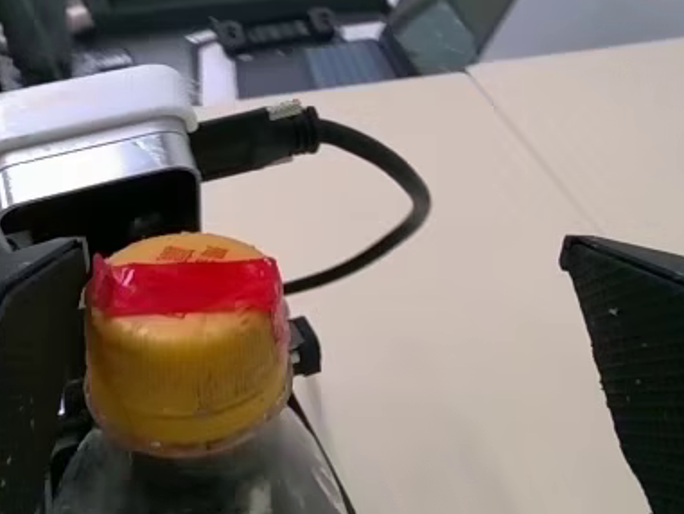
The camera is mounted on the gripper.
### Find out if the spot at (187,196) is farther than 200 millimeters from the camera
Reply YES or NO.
NO

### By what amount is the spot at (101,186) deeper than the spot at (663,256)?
It's 38 millimeters farther away.

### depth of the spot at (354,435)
Looks like 359 millimeters.

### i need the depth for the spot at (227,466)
The camera is 109 millimeters from the spot at (227,466).

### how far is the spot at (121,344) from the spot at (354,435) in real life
Somewhere around 276 millimeters.

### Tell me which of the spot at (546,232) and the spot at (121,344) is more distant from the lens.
Probably the spot at (546,232).

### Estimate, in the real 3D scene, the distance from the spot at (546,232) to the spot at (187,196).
About 371 millimeters, straight-line.

